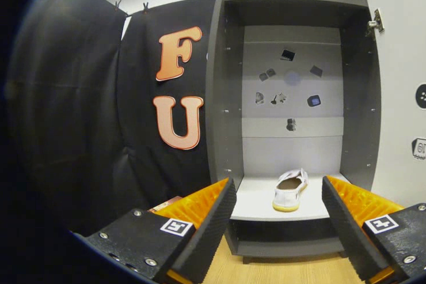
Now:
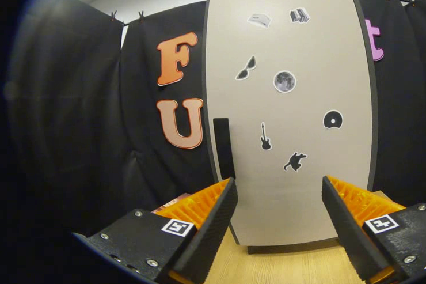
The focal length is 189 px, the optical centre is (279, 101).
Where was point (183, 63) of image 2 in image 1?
[185, 59]
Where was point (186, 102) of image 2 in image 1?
[184, 100]
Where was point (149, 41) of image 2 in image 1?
[151, 33]
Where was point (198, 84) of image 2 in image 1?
[199, 82]
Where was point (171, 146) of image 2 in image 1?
[166, 145]
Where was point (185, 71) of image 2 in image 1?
[185, 67]
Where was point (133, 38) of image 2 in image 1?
[135, 29]
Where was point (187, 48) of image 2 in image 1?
[190, 43]
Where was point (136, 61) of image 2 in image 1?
[136, 54]
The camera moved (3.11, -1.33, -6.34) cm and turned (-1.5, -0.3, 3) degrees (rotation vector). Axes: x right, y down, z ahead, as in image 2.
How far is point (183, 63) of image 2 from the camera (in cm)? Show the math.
In image 1: (185, 59)
Lens distortion: too large to triangulate
Depth ≈ 91.2 cm
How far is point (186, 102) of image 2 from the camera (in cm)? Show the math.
In image 1: (184, 100)
Lens distortion: too large to triangulate
Depth ≈ 89.2 cm
